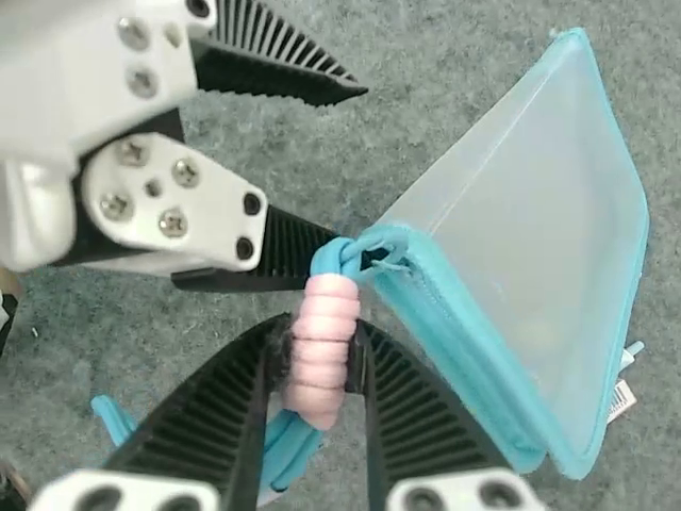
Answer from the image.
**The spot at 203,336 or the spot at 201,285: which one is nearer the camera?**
the spot at 201,285

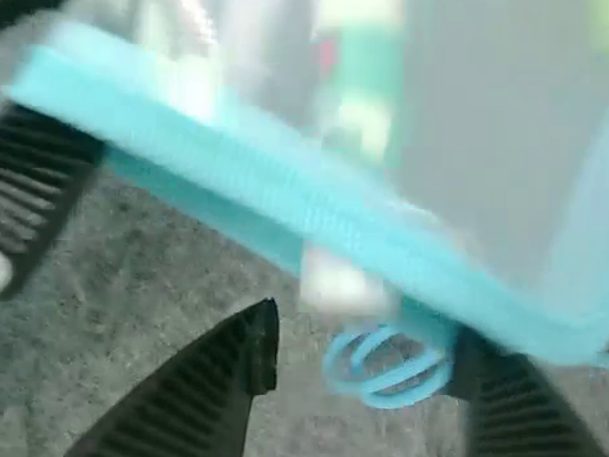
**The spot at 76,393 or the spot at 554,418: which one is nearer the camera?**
the spot at 554,418

